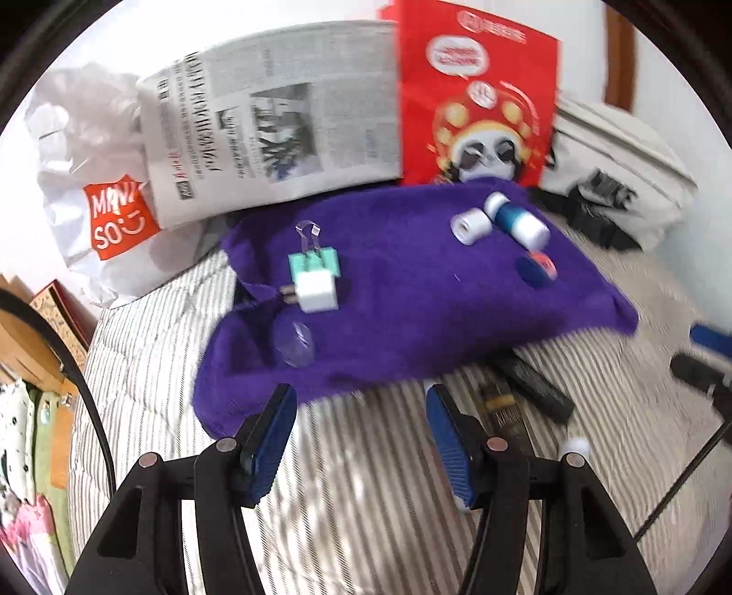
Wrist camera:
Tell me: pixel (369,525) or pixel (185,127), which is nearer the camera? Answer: pixel (369,525)
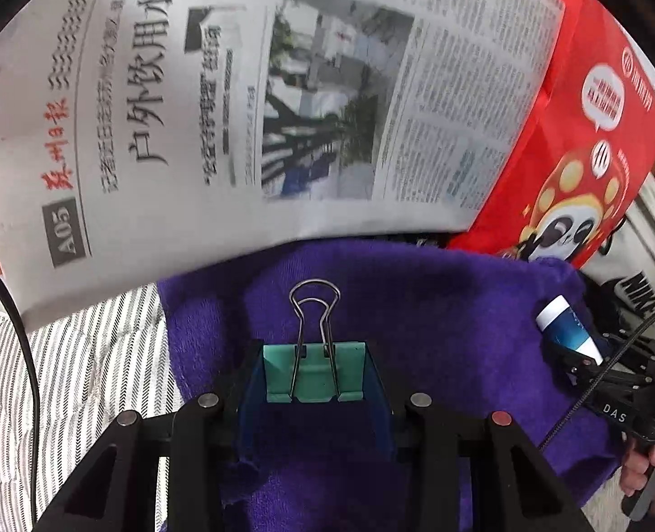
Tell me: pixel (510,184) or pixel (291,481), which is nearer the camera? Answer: pixel (291,481)
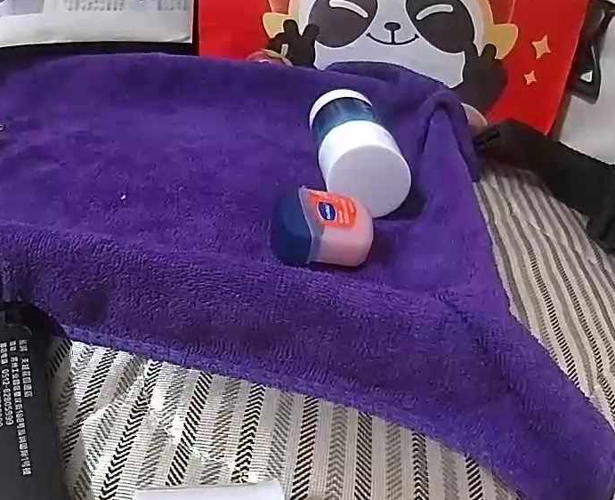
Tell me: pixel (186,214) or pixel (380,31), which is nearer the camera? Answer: pixel (186,214)
